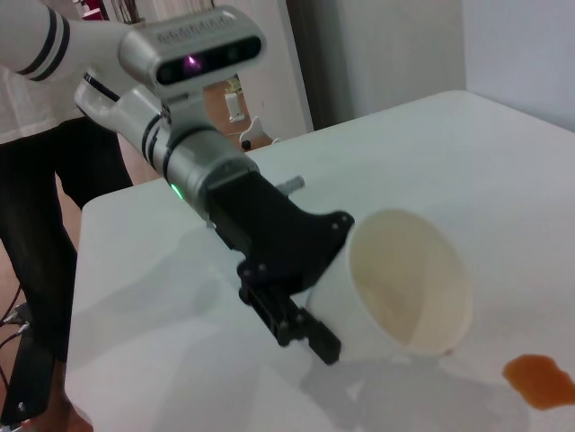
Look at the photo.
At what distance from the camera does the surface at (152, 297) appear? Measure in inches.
Roughly 21.2in.
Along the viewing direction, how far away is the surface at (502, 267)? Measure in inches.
Roughly 19.0in.
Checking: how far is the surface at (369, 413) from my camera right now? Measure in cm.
Roughly 37.1cm.
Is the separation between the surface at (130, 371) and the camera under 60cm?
Yes.
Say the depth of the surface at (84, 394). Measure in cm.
Roughly 43.7cm.
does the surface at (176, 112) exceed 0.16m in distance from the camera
Yes.
